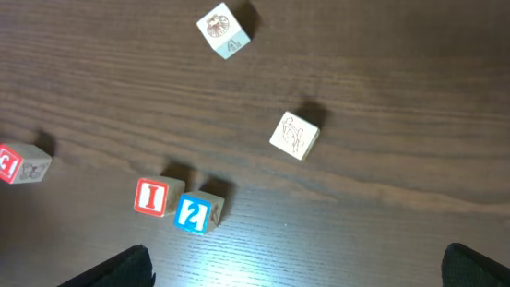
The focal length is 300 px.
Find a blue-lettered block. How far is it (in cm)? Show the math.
Location: (199, 207)
Endpoints: (177, 207), (219, 217)
Apparent size = sqrt((219 - 177)^2 + (217 - 207)^2) = 43 px
Actual size ≈ 3.8 cm
Distance from the camera = focal length * actual size / apparent size = 300 * 3.8 / 43 = 26.5 cm
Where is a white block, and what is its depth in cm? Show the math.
Location: (296, 133)
Endpoints: (278, 126), (311, 145)
Apparent size = sqrt((311 - 278)^2 + (145 - 126)^2) = 38 px
Actual size ≈ 3.1 cm
Distance from the camera = focal length * actual size / apparent size = 300 * 3.1 / 38 = 24.5 cm
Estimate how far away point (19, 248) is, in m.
0.321
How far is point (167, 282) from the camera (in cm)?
29.3
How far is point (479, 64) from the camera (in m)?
0.247
